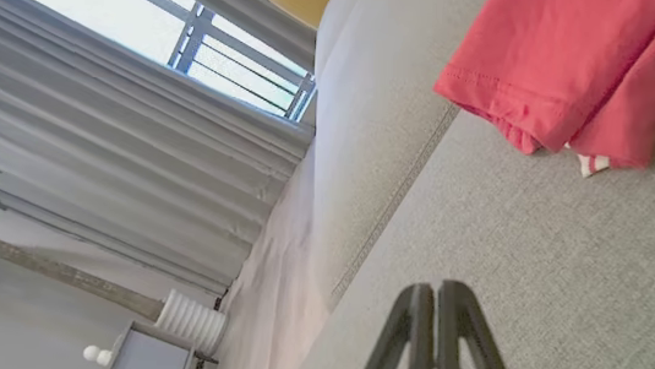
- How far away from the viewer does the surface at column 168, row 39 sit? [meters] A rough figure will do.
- ~3.9 m
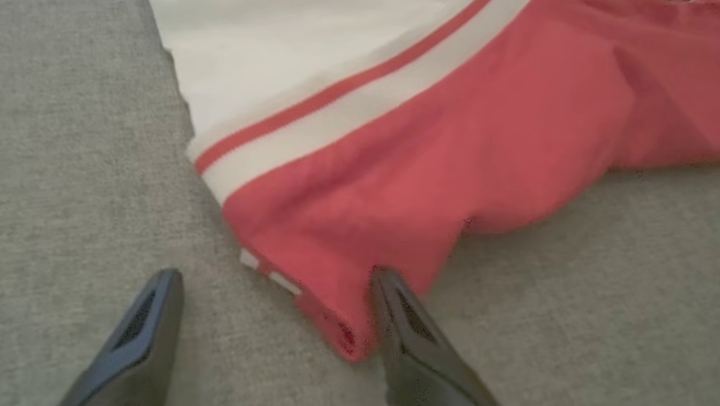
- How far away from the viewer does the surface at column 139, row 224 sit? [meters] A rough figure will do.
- ~0.1 m
